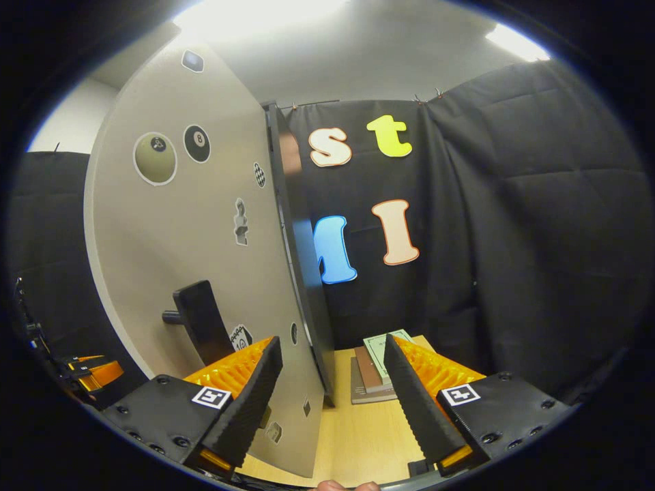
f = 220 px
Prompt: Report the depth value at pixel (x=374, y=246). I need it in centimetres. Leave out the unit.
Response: 89.8

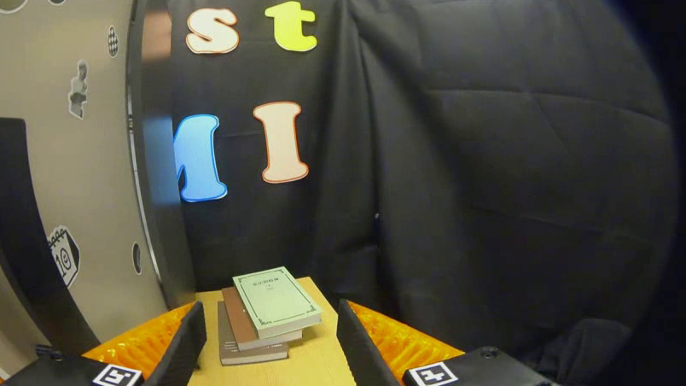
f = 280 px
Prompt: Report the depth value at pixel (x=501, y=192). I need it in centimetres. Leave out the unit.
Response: 65.8

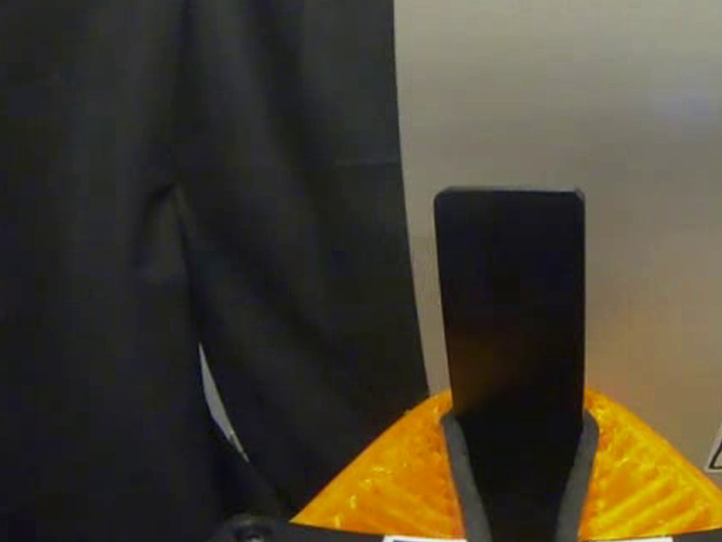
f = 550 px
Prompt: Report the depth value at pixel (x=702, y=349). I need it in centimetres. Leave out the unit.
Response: 11.6

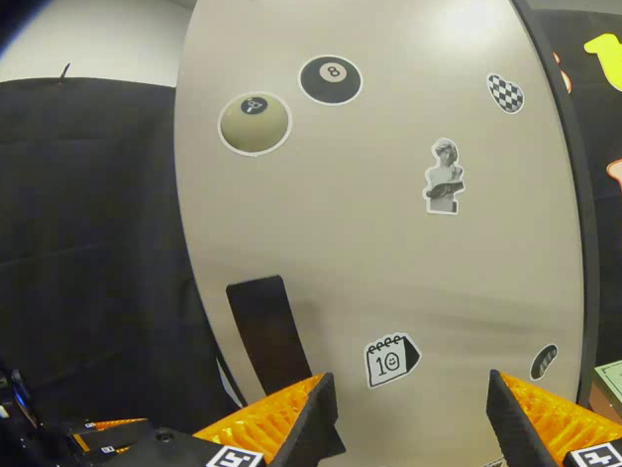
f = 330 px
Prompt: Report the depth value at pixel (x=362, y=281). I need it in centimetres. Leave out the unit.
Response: 20.0

